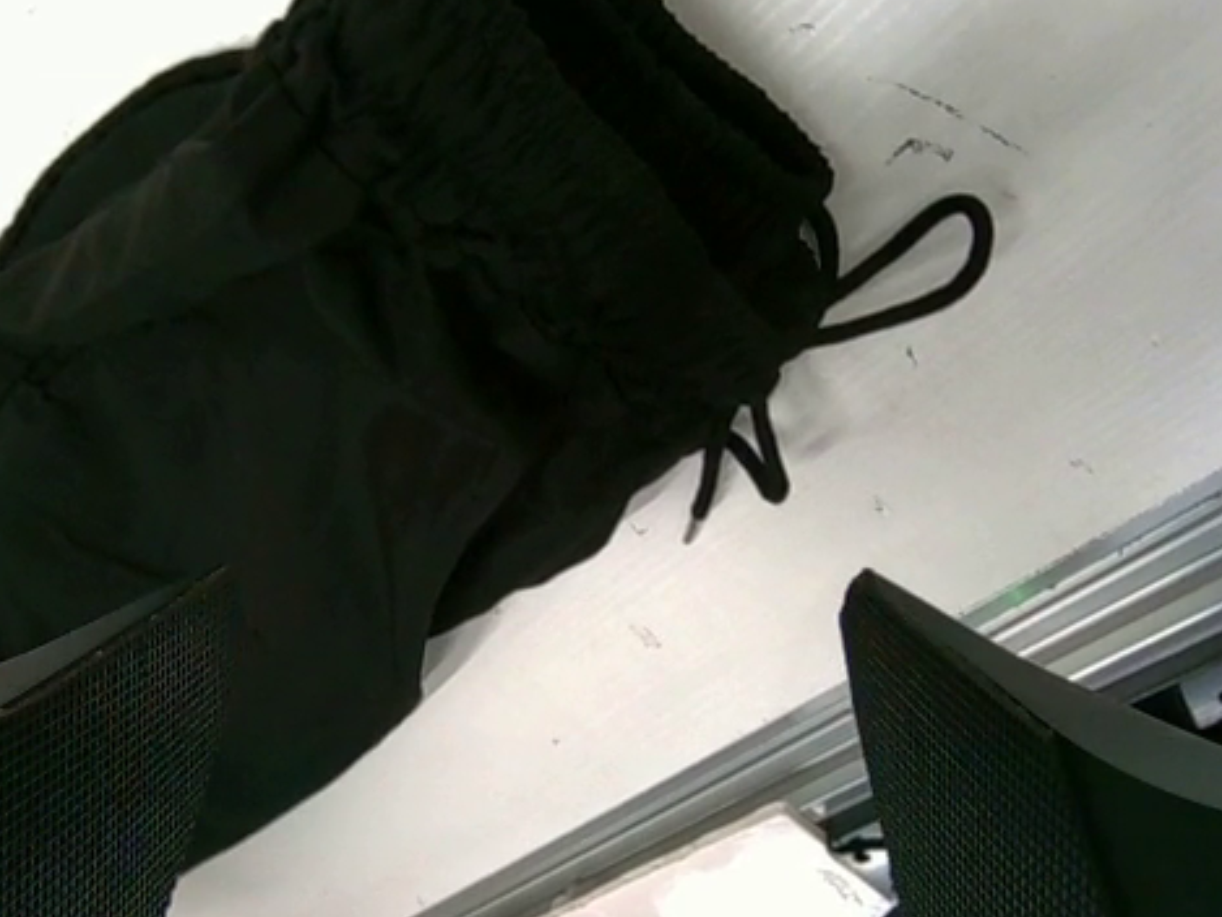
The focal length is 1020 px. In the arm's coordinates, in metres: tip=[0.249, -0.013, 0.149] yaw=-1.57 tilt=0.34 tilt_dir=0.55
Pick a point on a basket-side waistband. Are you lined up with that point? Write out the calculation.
Basket-side waistband: pixel (558, 123)
Where the gripper would land: (628, 321)
Gap right in the picture ≈ -0.015 m
Gap up in the picture ≈ 0.042 m
Picture right, in the arm's axes = (cos(yaw), sin(yaw)) = (cos(-1.57), sin(-1.57)) = (0.001, -1.000)
Picture up, in the arm's axes = (-sin(yaw), cos(yaw)) = (1.000, 0.001)
Move = gap right × picture right + gap up × picture up = -0.015 × (0.001, -1.000) + 0.042 × (1.000, 0.001) = (0.042, 0.015) m
Target = tip + move = (0.249, -0.013) + (0.042, 0.015) = (0.291, 0.002) m
Distance to move = √(0.042² + 0.015²) = 0.045 m
Lined up (within 0.02 m)? 0.045 ≥ 0.02, so no
